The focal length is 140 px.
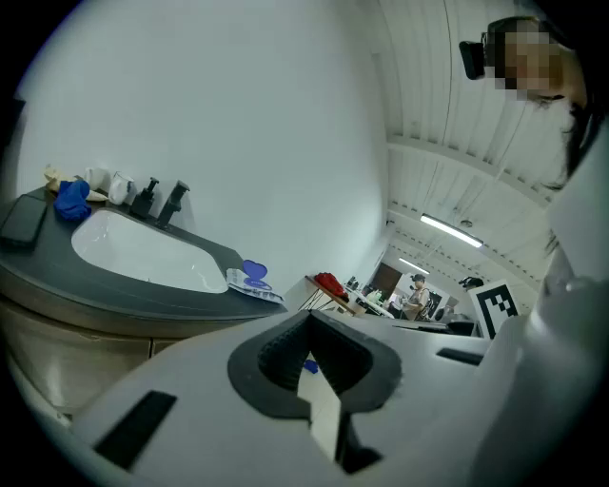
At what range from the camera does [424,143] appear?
121.5 centimetres

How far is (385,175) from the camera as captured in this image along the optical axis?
6.354 feet

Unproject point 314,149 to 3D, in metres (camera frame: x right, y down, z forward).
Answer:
(0.058, -0.591, 0.831)

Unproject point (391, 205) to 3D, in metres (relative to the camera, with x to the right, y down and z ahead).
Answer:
(1.884, -0.780, 2.827)

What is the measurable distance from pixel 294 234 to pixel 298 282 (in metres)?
0.575

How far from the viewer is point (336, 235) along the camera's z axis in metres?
1.554

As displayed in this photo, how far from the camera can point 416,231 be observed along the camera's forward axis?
3.186 metres

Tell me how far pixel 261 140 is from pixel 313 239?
87.6 cm

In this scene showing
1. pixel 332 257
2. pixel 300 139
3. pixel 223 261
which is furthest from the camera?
pixel 332 257

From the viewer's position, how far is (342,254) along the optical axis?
1919 mm

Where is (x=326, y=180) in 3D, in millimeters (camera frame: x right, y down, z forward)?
(164, -472, 1048)

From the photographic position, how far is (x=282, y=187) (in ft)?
2.639

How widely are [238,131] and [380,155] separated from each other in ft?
5.695

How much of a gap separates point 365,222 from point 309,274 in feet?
4.013

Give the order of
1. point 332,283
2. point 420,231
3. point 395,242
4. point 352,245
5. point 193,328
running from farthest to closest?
point 395,242
point 420,231
point 352,245
point 332,283
point 193,328

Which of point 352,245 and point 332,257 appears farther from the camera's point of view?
point 352,245

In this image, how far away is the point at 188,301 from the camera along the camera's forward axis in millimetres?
250

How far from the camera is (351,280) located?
8.680 ft

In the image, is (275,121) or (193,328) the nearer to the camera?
(193,328)

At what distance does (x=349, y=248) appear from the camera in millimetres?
2044

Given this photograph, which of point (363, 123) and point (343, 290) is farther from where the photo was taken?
point (343, 290)

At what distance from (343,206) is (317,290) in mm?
1066

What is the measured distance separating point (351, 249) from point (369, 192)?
0.864m
